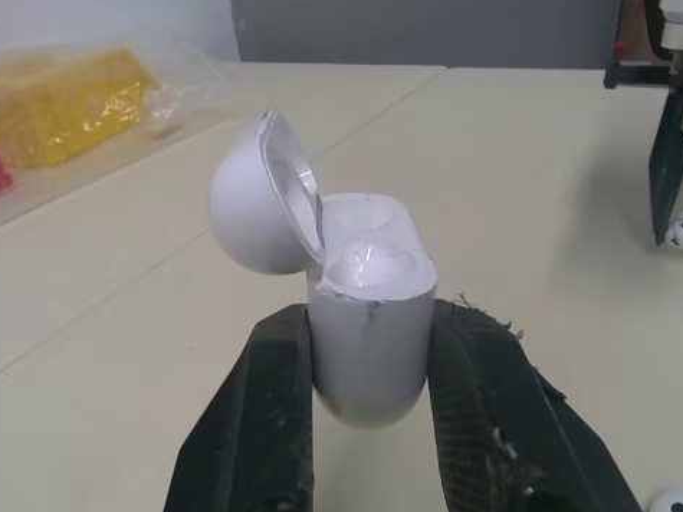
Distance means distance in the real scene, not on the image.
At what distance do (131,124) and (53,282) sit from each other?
24.7 cm

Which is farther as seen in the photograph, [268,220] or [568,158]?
[568,158]

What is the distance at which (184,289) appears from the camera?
0.29 metres

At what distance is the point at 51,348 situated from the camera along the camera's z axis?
0.26 meters

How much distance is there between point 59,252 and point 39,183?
0.425ft

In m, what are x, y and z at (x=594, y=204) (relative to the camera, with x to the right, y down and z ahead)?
(0.141, -0.028, 0.319)

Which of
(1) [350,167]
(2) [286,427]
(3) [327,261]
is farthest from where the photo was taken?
(1) [350,167]

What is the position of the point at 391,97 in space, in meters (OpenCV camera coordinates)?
(0.049, -0.155, 0.558)

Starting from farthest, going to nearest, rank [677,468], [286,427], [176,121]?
1. [176,121]
2. [677,468]
3. [286,427]

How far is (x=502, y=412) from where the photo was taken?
0.211ft

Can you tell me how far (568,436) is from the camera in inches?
2.50

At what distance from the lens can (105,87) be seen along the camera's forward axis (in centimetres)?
49.8

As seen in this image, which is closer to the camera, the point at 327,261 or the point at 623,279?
the point at 327,261

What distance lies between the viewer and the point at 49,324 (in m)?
0.27

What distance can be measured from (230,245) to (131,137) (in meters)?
0.47

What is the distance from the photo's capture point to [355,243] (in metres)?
0.09

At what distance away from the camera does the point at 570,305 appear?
24.6cm

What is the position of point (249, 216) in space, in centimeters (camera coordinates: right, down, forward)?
(-1.3, -0.6, 8.1)

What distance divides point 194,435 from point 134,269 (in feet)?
0.87

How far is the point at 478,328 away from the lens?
80 millimetres

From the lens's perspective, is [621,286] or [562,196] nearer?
[621,286]

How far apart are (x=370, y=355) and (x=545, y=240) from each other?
0.23 m
